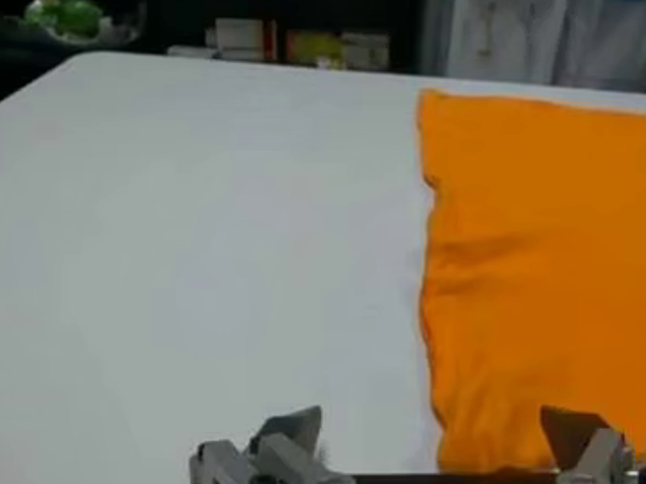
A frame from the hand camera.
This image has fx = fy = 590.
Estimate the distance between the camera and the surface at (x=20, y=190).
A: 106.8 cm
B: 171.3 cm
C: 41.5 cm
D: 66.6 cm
C

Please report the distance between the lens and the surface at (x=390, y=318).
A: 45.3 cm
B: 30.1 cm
B

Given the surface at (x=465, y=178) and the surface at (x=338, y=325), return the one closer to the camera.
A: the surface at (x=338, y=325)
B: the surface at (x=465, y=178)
A

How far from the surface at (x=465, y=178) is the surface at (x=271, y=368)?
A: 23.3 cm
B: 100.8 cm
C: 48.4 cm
A

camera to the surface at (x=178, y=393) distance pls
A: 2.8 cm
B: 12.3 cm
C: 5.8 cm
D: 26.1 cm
D

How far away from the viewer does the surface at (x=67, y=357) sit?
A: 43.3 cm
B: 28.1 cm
B

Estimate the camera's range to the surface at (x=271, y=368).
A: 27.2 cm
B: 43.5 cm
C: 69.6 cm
A

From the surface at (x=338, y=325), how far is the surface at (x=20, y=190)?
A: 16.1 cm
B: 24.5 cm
B

